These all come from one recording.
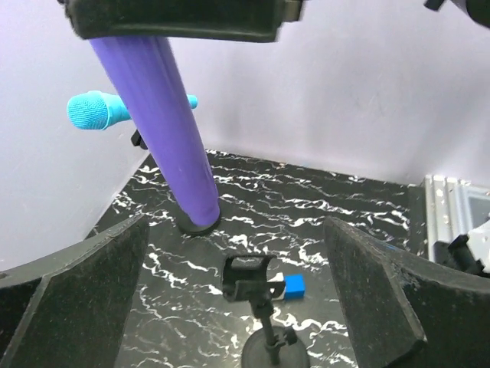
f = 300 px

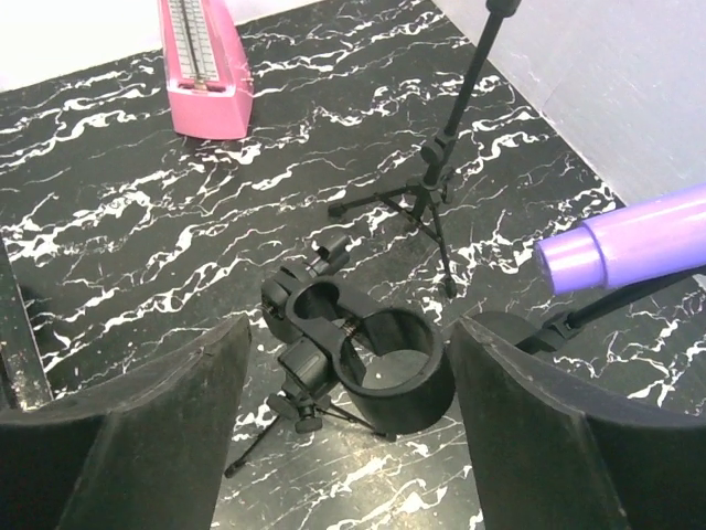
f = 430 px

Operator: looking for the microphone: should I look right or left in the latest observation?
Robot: right
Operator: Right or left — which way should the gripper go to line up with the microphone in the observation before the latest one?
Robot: left
